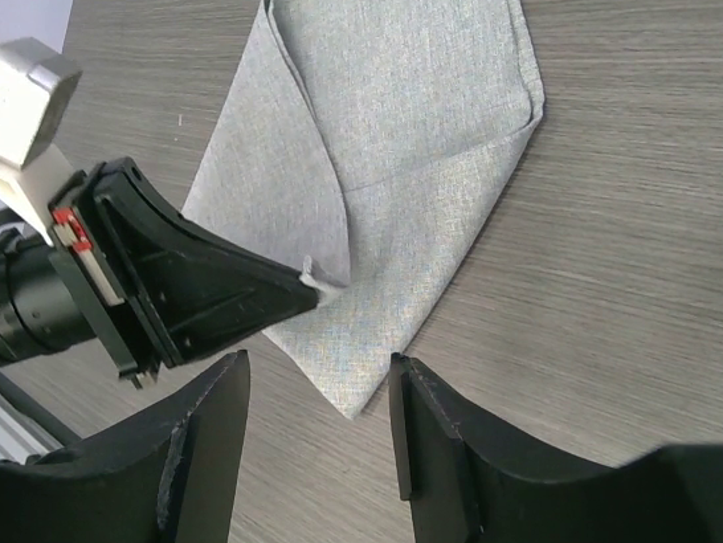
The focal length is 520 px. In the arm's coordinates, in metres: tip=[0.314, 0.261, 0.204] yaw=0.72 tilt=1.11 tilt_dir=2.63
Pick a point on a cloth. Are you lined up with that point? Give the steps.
Cloth: pixel (382, 113)
Spot straight below the gripper: (502, 374)
Error right in the picture ≈ -0.072 m
Error up in the picture ≈ 0.179 m
Picture right, in the arm's axes = (cos(yaw), sin(yaw)) = (cos(0.72), sin(0.72)) = (0.752, 0.659)
Picture up, in the arm's axes = (-sin(yaw), cos(yaw)) = (-0.659, 0.752)
Move = error right * picture right + error up * picture up = -0.072 * (0.752, 0.659) + 0.179 * (-0.659, 0.752) = (-0.172, 0.087) m
Target = tip + move = (0.314, 0.261) + (-0.172, 0.087) = (0.142, 0.348) m
Length of the move = sqrt((-0.172)^2 + 0.087^2) = 0.193 m
Lined up (within 0.02 m)? 0.193 >= 0.02, so no
